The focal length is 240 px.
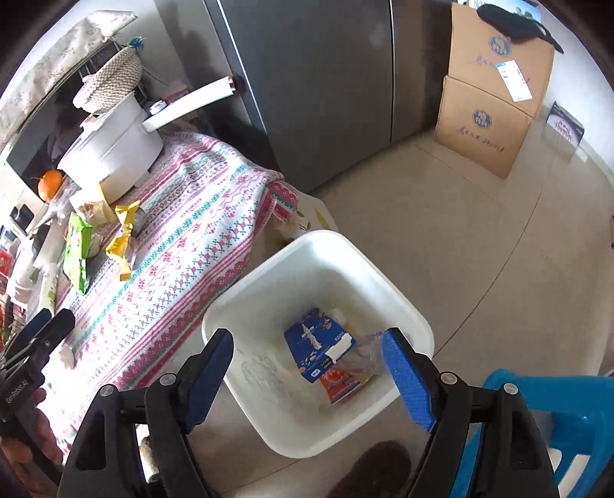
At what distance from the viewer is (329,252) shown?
0.32 metres

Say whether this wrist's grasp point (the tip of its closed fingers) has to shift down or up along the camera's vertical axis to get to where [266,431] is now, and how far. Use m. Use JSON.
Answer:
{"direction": "down", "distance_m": 0.140}

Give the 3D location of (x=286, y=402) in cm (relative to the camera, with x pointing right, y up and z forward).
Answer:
(-3.6, -21.0, 33.2)

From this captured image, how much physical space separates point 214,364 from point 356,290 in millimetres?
280

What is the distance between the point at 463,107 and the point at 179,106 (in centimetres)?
82.3

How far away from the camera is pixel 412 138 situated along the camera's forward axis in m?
0.74

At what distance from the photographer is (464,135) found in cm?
60.6

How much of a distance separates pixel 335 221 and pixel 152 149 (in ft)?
1.62

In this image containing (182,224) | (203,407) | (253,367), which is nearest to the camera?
(203,407)

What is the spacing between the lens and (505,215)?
1.806ft

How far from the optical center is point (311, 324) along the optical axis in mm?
417

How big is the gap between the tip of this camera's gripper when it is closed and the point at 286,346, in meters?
0.36

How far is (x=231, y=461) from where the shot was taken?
0.40 meters

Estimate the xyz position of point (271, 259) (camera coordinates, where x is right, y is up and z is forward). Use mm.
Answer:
(-47, 13, 301)

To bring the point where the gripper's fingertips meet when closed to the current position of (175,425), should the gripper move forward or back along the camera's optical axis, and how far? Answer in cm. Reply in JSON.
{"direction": "back", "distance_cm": 8.0}

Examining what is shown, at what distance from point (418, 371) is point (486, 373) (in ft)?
1.75

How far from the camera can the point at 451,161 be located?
67.1 centimetres

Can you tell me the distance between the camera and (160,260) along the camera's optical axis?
27.4 cm

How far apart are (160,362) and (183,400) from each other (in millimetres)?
262

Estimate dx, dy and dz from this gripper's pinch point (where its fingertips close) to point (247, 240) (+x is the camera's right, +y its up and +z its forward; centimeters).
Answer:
(-7.3, 7.0, 13.9)

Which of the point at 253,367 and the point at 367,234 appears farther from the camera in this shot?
the point at 367,234

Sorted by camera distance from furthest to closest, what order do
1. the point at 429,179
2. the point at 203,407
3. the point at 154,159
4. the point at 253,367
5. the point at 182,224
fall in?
the point at 429,179 → the point at 154,159 → the point at 253,367 → the point at 182,224 → the point at 203,407

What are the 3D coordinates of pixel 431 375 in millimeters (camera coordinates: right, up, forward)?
(45, -39, 73)

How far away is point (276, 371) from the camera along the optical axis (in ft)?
1.36

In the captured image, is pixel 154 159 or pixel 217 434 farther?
pixel 217 434

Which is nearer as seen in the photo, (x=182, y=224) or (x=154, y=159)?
(x=182, y=224)

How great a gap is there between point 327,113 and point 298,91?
0.10 metres
